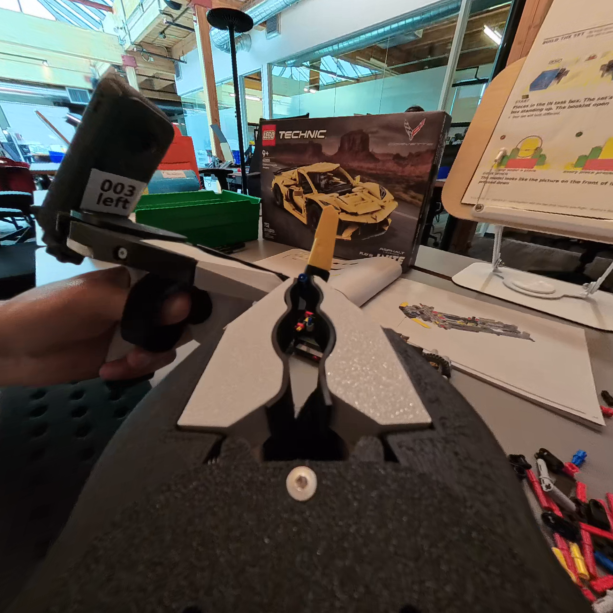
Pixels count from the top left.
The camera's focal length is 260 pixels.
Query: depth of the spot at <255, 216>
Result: 25.8 inches
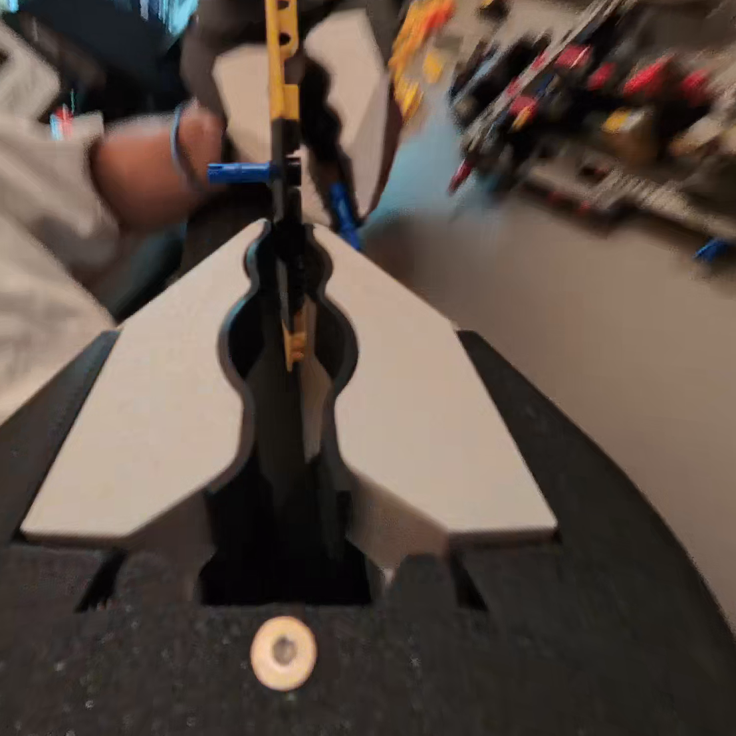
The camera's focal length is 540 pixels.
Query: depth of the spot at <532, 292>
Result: 8.8 inches
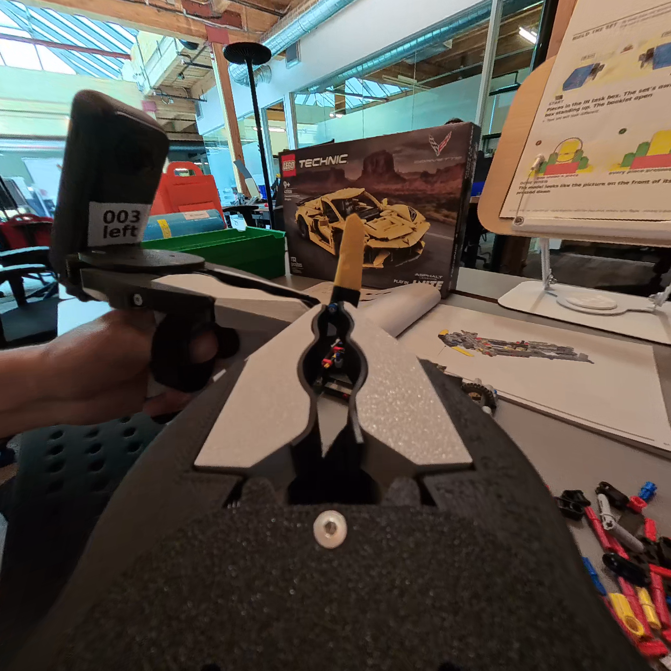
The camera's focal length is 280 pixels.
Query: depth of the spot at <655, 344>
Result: 13.6 inches
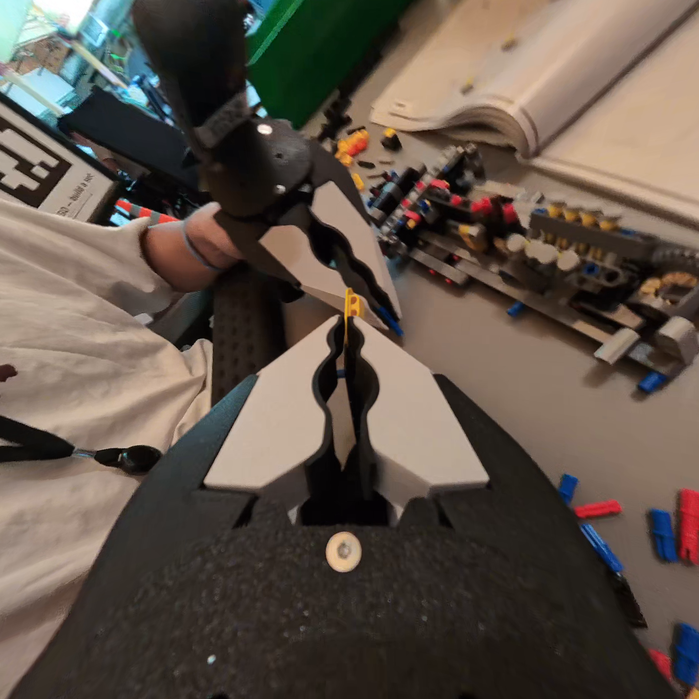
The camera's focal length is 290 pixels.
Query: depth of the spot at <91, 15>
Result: 157.9 inches
